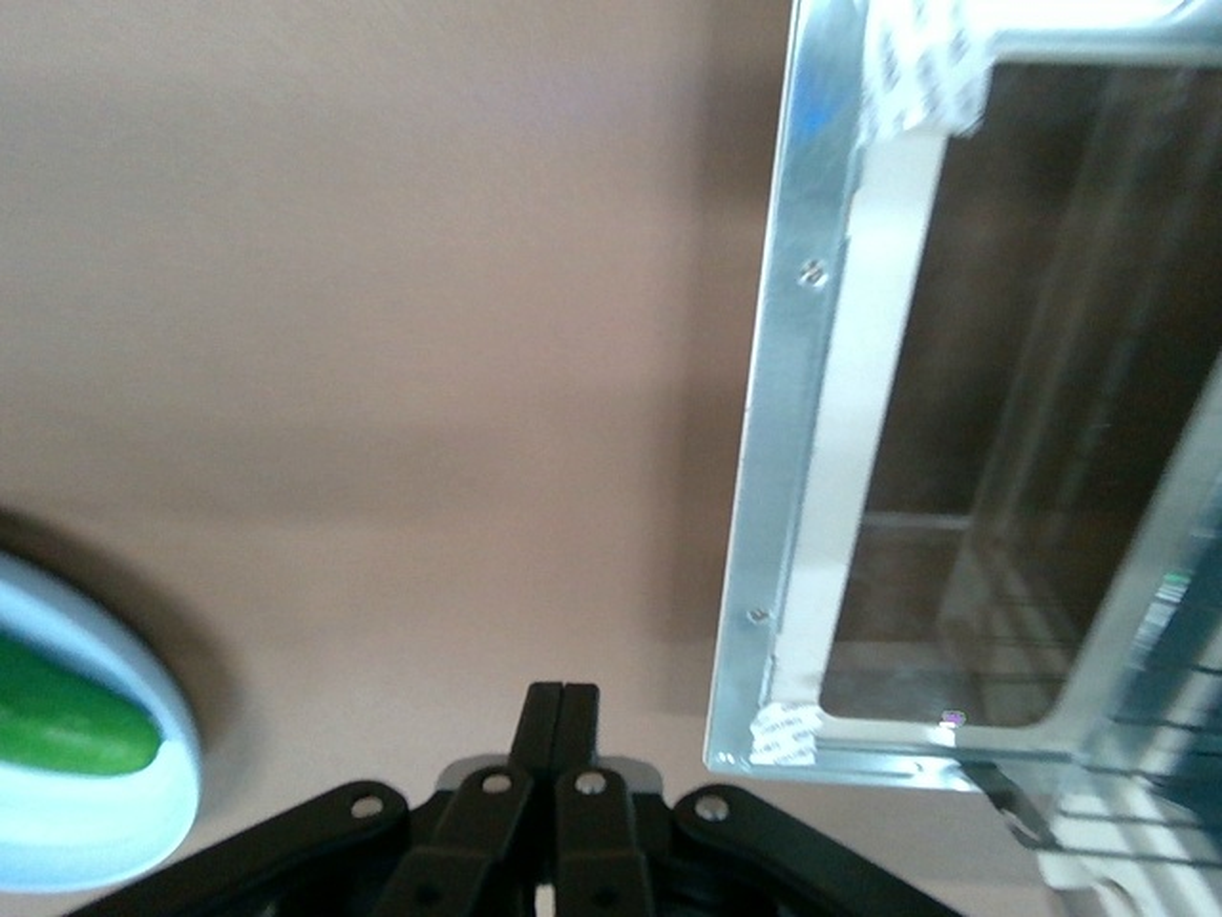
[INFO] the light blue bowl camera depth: 369 millimetres.
